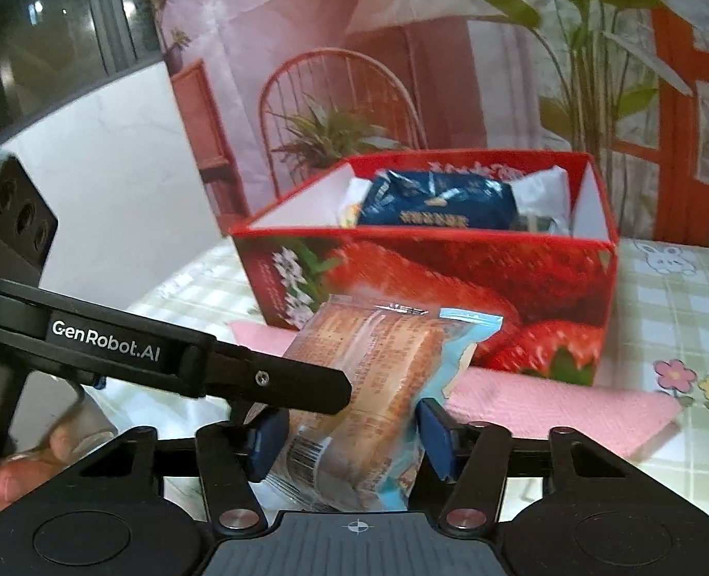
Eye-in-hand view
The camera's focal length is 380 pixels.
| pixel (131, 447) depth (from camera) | 7.5 cm. |
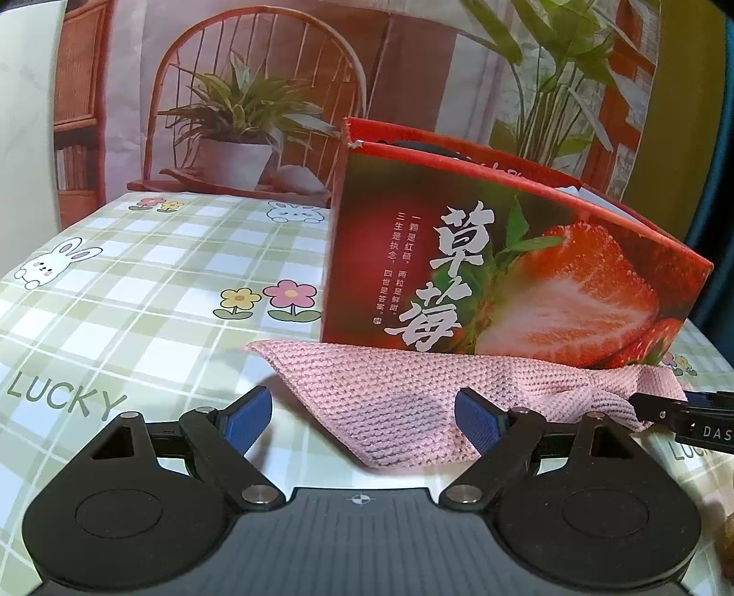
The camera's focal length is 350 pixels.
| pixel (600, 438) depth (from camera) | 7.4 cm. |
